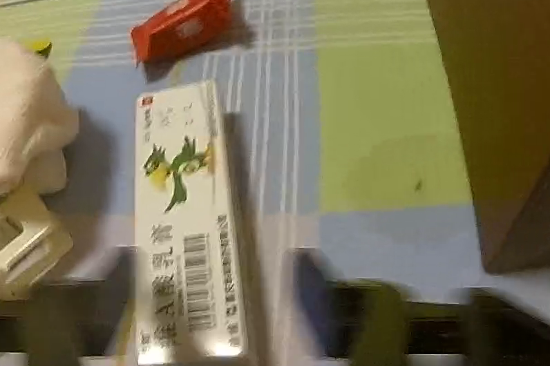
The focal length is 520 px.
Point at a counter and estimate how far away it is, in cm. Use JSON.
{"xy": [354, 101], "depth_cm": 24.1}
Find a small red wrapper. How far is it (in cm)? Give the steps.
Location: (182, 25)
Edges: (132, 45), (232, 5)
Apparent size = √((232 − 132)² + (45 − 5)²) = 108 px
Physical size ≈ 5.9 cm
Distance from the camera = focal length × physical size / apparent size = 520 × 5.9 / 108 = 28.4 cm
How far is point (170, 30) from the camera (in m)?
0.269
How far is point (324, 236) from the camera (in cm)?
20.4
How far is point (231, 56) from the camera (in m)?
0.277
